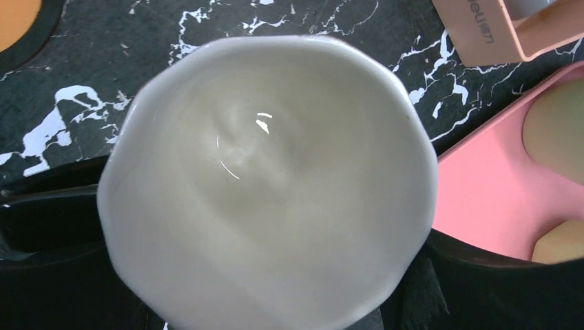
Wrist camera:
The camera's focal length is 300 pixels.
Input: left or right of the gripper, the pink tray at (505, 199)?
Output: Right for the pink tray at (505, 199).
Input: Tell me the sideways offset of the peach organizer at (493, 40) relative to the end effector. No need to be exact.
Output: 12 centimeters right, roughly.
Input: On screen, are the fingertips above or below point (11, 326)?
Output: In the shot, the fingertips are above point (11, 326).
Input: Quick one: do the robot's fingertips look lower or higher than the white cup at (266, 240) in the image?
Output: The robot's fingertips are higher in the image.
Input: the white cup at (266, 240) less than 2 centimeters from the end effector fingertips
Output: nope
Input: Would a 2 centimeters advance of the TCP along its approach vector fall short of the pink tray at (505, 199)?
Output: yep
